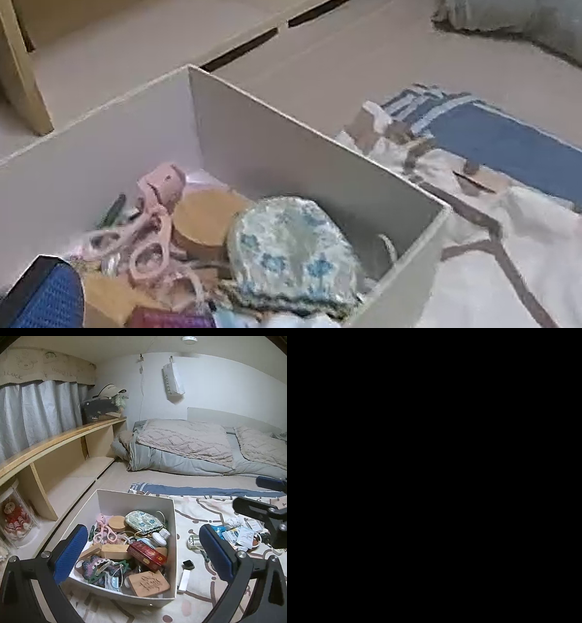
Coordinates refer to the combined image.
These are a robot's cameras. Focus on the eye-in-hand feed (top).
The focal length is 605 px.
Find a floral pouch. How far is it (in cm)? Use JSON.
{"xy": [291, 248], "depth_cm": 36.9}
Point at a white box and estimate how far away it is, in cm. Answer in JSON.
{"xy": [383, 297], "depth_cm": 29.8}
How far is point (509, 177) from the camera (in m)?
0.479
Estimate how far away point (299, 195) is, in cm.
42.6
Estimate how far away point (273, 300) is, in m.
0.335
